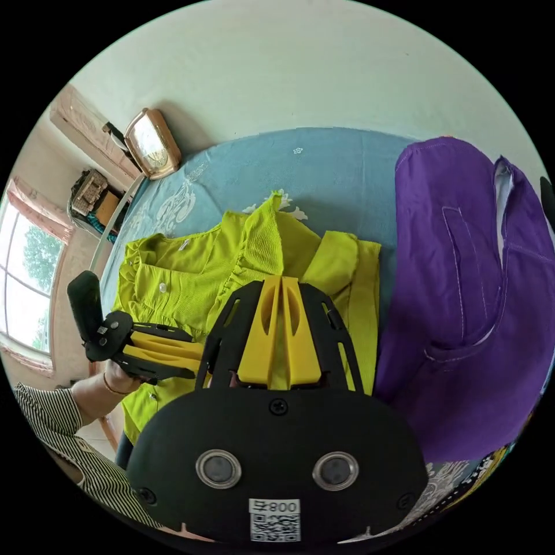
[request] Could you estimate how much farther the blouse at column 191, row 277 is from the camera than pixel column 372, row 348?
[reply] Around 15.2cm.
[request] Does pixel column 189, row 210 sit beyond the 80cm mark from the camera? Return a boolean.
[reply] False
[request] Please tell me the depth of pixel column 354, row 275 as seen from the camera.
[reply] Around 19.7cm.
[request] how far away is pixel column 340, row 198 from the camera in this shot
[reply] Around 26.2cm.
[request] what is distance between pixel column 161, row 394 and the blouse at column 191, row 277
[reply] Around 29.5cm.
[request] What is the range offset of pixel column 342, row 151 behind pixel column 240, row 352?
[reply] Around 22.4cm.
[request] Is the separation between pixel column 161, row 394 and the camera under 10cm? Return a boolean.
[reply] False
